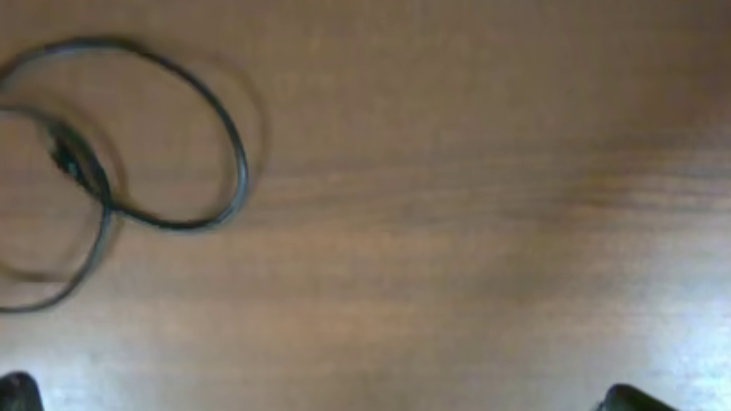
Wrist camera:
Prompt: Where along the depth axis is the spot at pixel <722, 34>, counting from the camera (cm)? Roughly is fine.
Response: roughly 36cm

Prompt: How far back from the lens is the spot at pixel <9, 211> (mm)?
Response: roughly 377mm

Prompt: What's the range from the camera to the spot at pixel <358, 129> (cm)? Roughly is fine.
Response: roughly 37cm

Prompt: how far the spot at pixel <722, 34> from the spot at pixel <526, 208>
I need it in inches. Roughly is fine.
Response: roughly 6in

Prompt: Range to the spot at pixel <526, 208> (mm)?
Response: roughly 375mm

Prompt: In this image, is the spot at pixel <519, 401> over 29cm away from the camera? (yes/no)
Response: yes

